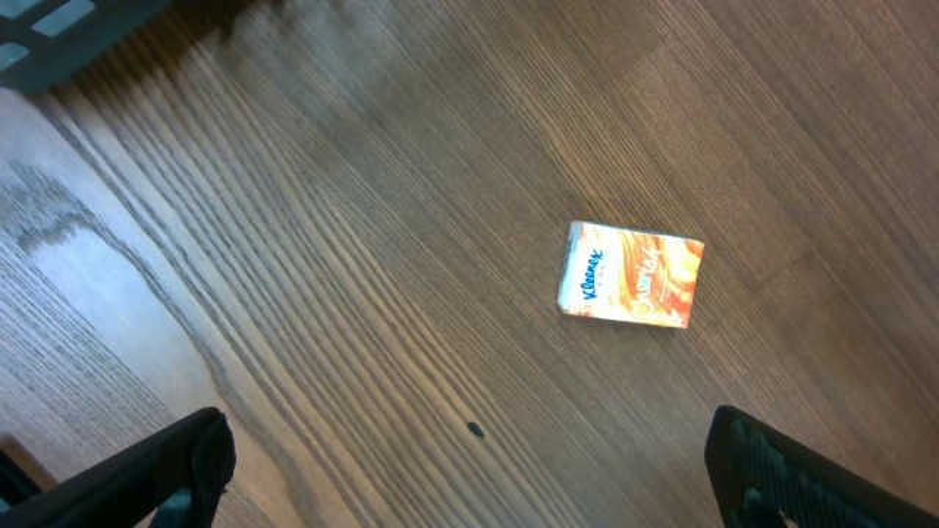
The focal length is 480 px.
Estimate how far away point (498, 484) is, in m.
0.29
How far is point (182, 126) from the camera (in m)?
0.27
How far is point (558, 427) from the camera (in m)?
0.30
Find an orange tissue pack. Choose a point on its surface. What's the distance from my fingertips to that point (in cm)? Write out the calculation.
Where the fingertips would meet: at (465, 433), depth: about 9.5 cm
Orange tissue pack: at (631, 270), depth: about 26.3 cm
Forward = object depth - fingertip depth = 26.3 - 9.5 = 16.8 cm
Right of the fingertips: about 9.0 cm
Down from the fingertips: about -3.1 cm
Straight-line distance = sqrt(forward^2 + right^2 + down^2) = sqrt(16.8^2 + 9.0^2 + (-3.1)^2) = 19.3 cm
